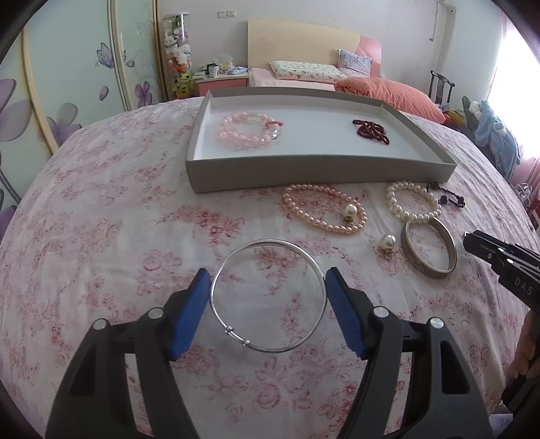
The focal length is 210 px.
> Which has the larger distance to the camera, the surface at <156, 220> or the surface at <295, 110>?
Farther: the surface at <295, 110>
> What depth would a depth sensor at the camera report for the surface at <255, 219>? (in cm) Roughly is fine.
Maybe 16 centimeters.
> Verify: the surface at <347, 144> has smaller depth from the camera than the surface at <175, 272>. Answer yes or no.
No
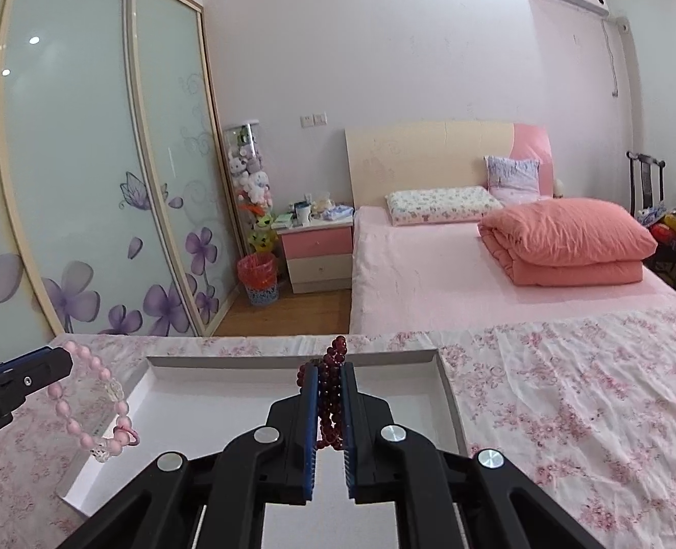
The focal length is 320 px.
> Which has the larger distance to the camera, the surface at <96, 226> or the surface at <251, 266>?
Farther: the surface at <251, 266>
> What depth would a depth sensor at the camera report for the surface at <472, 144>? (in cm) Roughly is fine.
Maybe 185 centimeters.
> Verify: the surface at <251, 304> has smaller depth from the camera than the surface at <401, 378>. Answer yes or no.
No
